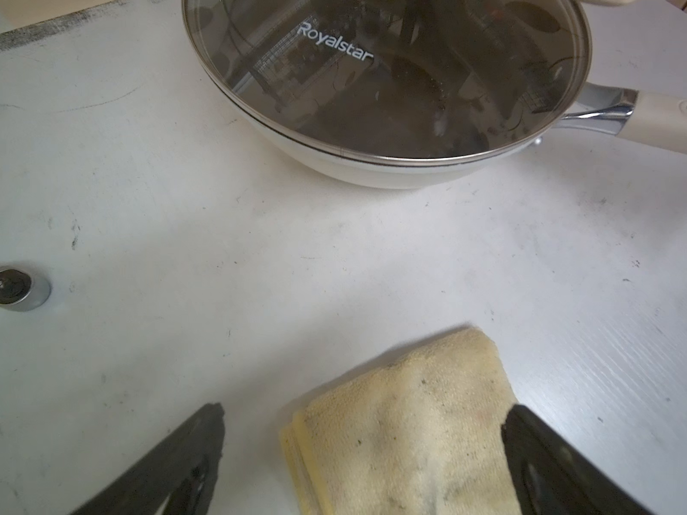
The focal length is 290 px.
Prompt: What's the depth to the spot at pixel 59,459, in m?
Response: 0.191 m

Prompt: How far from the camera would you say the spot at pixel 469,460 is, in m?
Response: 0.178 m

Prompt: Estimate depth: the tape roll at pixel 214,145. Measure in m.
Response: I can't spot any tape roll.

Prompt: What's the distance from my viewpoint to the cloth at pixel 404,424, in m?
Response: 0.175 m

